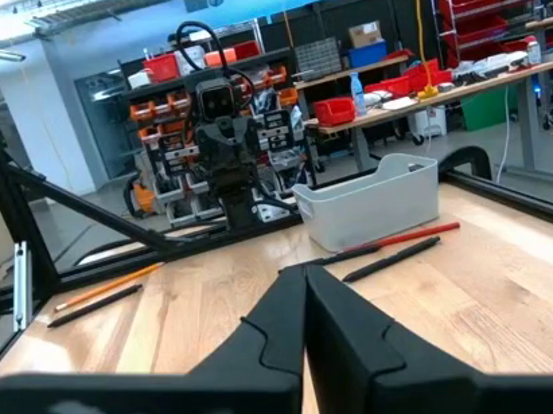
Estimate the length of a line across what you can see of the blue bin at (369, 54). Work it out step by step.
Actual size ≈ 37.7 cm
Edge pixels: (350, 59), (387, 49)
Size in pixels = √((387 − 350)² + (59 − 49)²) = 38 px
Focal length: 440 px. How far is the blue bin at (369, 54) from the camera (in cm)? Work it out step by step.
Depth = focal length × actual size / size in pixels = 440 × 37.7 / 38 = 436.5 cm
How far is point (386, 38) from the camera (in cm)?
455.1
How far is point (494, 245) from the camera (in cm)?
50.9
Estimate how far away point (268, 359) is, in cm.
6.1
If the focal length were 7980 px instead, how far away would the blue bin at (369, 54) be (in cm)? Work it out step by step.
Depth = focal length × actual size / size in pixels = 7980 × 37.7 / 38 = 7917.0 cm
